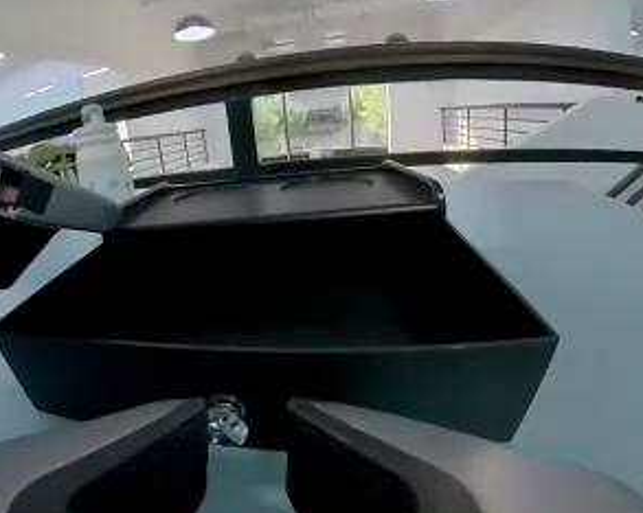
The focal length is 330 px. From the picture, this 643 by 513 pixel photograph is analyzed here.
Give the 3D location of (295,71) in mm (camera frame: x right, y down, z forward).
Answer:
(-41, -379, 625)

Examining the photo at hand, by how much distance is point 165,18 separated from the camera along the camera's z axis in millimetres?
4896

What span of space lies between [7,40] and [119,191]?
470.3cm

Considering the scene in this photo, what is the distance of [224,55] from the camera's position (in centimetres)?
621.9

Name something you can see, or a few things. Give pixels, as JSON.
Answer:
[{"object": "small clear knob", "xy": [227, 426]}]

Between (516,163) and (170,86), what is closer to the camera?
(170,86)

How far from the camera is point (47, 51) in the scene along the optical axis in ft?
9.99

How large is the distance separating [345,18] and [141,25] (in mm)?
4019

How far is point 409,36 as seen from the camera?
6.25m

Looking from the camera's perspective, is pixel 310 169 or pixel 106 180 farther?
pixel 310 169

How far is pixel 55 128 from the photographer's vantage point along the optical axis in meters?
0.67

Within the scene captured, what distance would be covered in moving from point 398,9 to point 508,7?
8.547 ft

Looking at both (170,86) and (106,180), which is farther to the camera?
(170,86)

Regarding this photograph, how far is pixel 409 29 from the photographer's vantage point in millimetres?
6146

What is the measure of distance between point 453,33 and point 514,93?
7.127ft

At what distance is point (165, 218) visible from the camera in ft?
0.75

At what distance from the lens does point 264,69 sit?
0.62 metres

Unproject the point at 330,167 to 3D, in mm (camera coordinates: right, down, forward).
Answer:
(23, -197, 737)
